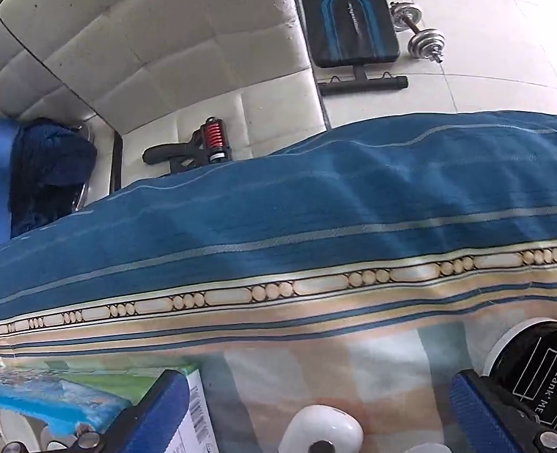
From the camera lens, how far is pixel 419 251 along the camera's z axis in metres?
0.153

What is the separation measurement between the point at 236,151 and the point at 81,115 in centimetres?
40.6

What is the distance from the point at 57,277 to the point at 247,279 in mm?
156

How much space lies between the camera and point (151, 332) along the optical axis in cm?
17.7

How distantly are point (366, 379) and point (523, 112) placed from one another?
230mm

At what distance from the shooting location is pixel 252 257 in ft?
0.553

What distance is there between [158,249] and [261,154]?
14.07 inches

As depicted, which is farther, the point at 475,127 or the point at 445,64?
the point at 445,64

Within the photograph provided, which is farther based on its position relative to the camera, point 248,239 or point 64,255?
point 64,255

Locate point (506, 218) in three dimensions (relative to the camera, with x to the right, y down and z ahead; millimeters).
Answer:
(121, -9, 140)

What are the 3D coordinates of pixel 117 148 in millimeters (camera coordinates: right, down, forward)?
(-327, -167, 579)

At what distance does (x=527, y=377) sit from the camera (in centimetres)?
11.2

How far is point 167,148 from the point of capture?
53.5 cm

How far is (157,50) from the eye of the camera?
1.387 ft

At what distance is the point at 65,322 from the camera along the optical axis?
0.191m

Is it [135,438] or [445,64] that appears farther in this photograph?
[445,64]

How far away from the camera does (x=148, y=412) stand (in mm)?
78

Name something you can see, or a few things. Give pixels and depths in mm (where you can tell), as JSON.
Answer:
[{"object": "weight bench", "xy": [347, 2]}, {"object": "white rounded case", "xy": [321, 441], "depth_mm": 141}, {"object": "white sofa", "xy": [134, 28]}, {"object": "blue-striped tablecloth", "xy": [316, 216], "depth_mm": 166}]
